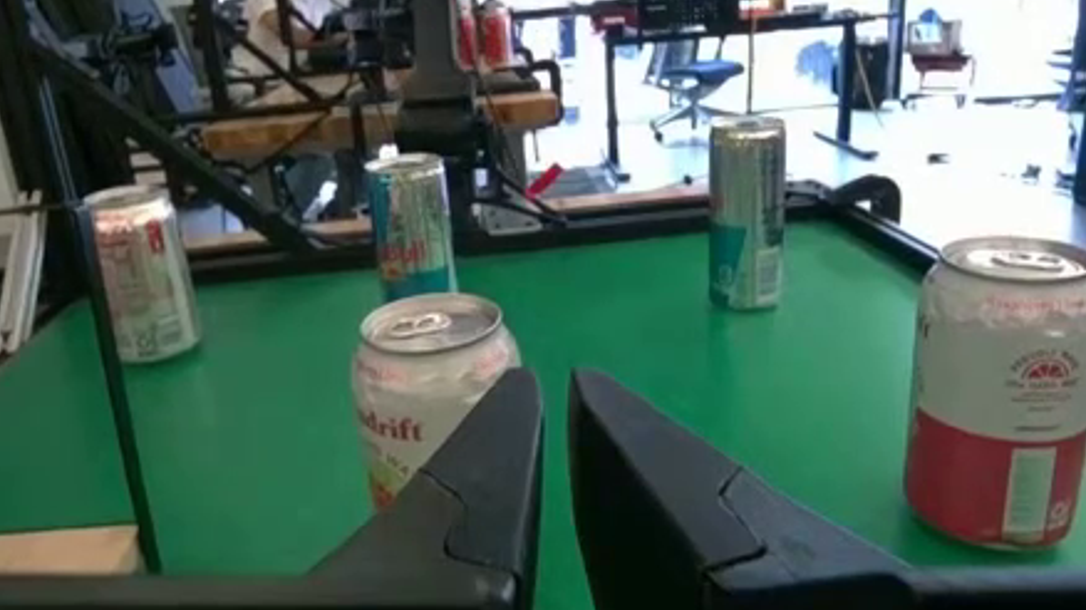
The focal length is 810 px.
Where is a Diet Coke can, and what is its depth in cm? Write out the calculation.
Location: (145, 276)
Edges: (126, 187), (163, 357)
Size in the image = √((163 − 126)² + (357 − 187)²) = 174 px
Real size ≈ 12.9 cm
Distance = focal length × real size / size in the image = 810 × 12.9 / 174 = 60.1 cm
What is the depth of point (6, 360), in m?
0.642
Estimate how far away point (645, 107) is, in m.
4.154
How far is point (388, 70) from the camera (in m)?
1.820
